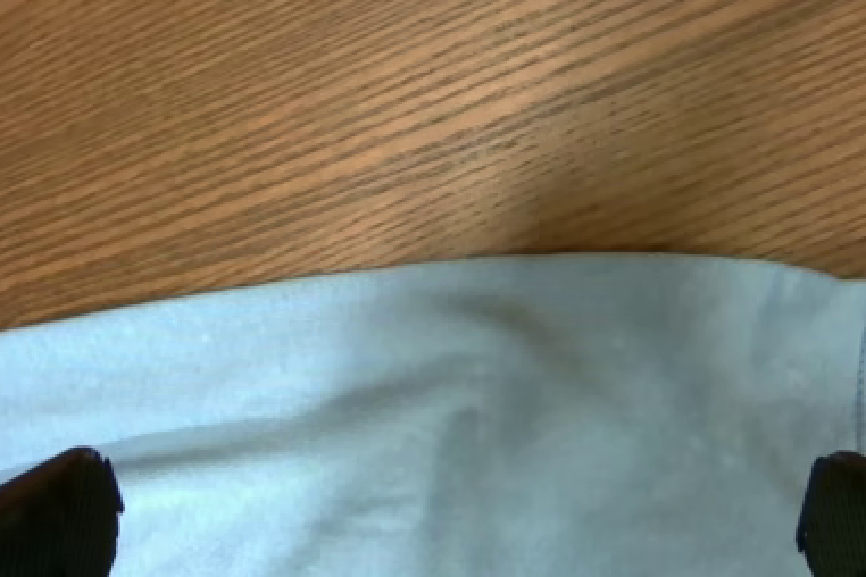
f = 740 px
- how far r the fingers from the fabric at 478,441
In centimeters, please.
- 14 cm
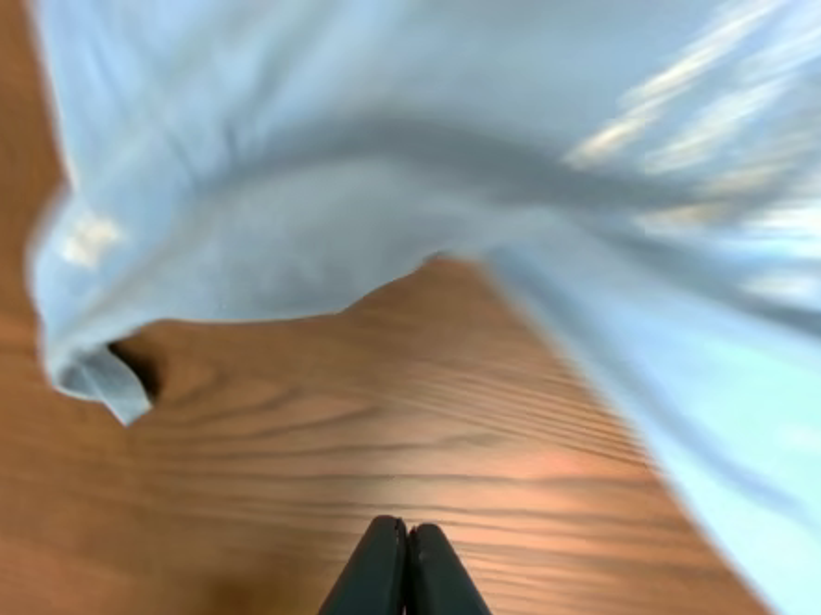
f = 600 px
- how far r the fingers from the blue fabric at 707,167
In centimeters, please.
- 16 cm
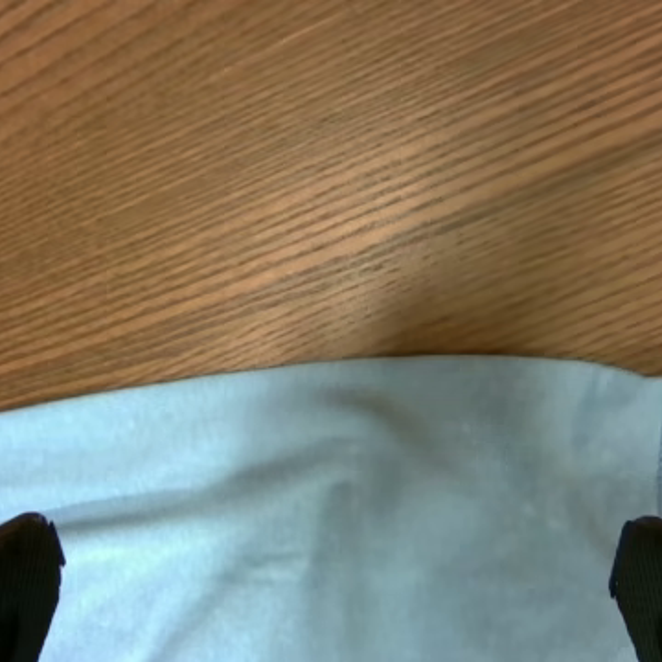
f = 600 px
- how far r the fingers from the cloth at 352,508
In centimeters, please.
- 14 cm
